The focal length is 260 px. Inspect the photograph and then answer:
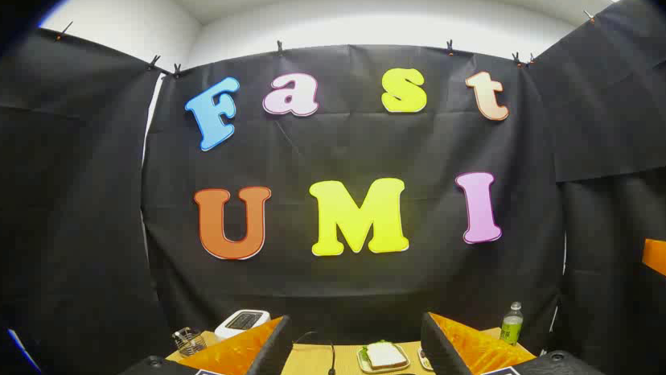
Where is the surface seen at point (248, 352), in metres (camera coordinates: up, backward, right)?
(-0.084, -0.091, -0.042)

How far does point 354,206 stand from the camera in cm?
89.2

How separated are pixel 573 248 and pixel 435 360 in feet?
3.409

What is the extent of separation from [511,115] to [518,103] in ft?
0.295

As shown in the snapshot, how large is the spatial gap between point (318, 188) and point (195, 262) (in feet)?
1.891

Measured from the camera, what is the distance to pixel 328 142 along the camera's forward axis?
942 millimetres

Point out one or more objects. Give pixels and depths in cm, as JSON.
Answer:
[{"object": "sandwich", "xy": [384, 356], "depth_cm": 57.7}, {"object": "white toaster", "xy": [242, 322], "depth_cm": 62.1}, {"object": "green bottle", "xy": [511, 323], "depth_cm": 47.1}]

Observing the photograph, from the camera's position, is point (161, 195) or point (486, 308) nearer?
point (486, 308)

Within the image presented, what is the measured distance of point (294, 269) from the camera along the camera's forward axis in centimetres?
85.5

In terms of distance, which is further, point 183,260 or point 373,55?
point 373,55

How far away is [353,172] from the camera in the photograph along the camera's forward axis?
36.10 inches

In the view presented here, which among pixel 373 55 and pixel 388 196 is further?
pixel 373 55

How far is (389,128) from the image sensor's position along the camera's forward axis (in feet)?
3.081

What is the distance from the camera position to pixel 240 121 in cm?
96.1

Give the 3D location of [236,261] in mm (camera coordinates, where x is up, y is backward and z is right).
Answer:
(-295, -858, -361)

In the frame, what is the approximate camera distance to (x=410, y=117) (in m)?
0.943

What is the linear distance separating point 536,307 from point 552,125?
929 mm

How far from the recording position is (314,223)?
886mm
